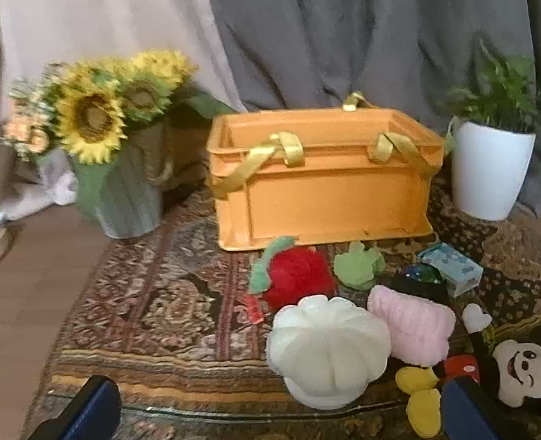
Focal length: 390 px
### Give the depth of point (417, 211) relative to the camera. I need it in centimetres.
49.7

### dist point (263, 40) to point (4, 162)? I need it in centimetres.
56.7

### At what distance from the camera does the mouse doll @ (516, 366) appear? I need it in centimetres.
25.2

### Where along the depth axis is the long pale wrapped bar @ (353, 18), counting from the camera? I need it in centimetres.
no long pale wrapped bar in view

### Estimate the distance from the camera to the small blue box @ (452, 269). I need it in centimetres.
40.7

